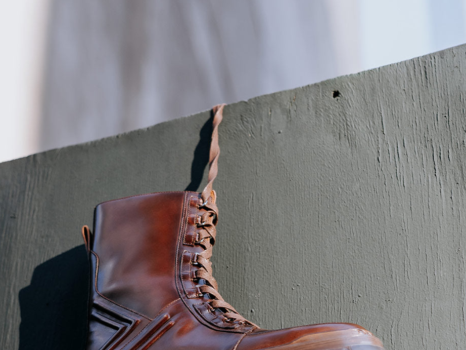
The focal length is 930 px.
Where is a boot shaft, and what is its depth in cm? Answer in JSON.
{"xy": [137, 249], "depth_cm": 87.4}
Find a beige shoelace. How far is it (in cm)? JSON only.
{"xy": [211, 232], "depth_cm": 90.0}
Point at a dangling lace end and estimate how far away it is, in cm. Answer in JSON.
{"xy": [214, 152], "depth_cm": 99.1}
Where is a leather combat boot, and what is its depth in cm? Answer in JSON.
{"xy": [195, 341], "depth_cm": 78.6}
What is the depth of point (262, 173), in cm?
98.6
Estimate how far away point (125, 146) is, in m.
1.065
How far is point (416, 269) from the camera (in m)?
0.881
